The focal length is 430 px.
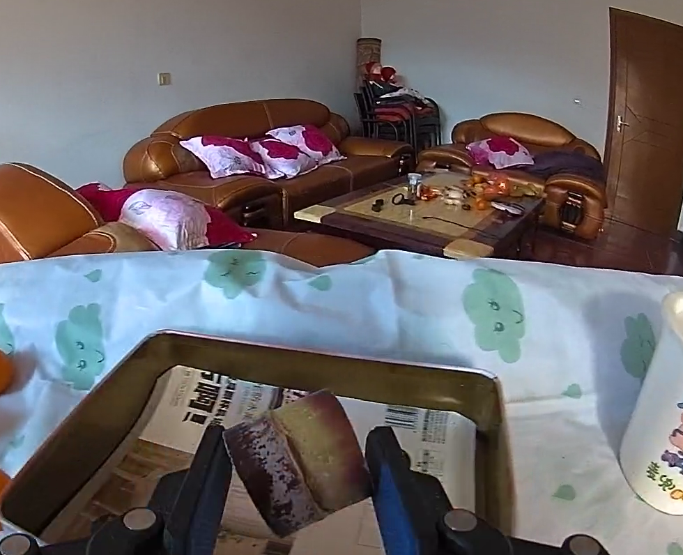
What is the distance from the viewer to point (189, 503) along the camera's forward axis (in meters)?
0.075

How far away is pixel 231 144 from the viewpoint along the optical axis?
2.374 m

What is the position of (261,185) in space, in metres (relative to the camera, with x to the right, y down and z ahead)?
(-0.411, -0.492, 2.199)

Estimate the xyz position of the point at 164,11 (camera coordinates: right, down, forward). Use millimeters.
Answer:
(-1112, -1844, 2310)

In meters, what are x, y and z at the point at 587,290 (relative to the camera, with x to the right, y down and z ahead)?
(0.179, 0.004, 0.275)

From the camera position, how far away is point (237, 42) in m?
2.900

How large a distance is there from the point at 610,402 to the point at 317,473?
0.771ft

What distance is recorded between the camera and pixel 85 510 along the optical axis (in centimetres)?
16.1

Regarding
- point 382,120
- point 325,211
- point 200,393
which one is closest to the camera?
point 200,393

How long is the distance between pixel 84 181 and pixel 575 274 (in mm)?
2608

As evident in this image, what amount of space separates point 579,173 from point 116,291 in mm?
3462

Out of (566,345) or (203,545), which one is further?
(566,345)

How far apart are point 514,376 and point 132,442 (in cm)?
23.4

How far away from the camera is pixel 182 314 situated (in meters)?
0.263

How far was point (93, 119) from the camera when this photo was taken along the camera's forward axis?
2132 mm

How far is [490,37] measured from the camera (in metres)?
3.547

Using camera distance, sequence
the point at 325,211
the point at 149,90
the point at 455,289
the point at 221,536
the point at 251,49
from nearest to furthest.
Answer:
the point at 221,536
the point at 455,289
the point at 325,211
the point at 149,90
the point at 251,49

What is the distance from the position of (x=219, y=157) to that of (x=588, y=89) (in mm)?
3380

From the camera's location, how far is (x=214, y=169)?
7.315ft

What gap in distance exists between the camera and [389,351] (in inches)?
9.93

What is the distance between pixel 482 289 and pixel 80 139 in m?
2.568

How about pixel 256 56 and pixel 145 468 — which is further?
pixel 256 56
